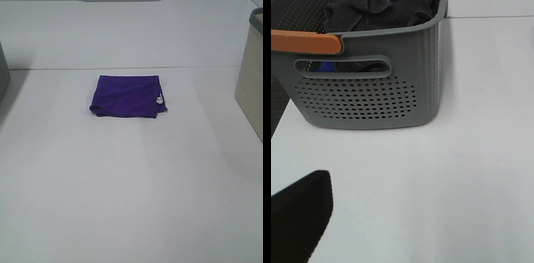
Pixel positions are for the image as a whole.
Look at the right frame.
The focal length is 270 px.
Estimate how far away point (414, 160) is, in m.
0.413
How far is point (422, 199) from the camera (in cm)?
37.2
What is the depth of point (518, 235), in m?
0.336
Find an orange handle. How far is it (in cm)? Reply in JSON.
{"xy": [304, 41], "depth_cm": 30.7}
